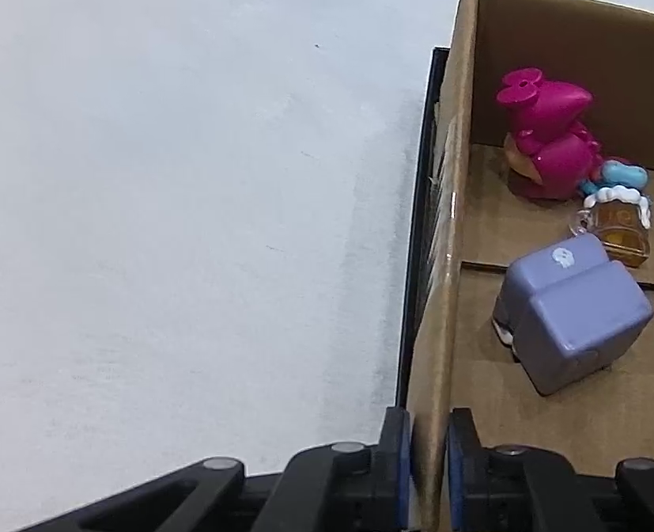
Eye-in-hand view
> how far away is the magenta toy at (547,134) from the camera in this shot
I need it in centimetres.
22.0
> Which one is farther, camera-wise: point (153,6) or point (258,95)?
point (153,6)
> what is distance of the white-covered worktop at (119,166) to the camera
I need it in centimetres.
29.5
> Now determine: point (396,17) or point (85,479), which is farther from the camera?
point (396,17)
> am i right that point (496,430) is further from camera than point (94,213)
Nope
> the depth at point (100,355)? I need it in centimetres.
24.6
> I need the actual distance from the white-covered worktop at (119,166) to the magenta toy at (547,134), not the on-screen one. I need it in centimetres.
21.1
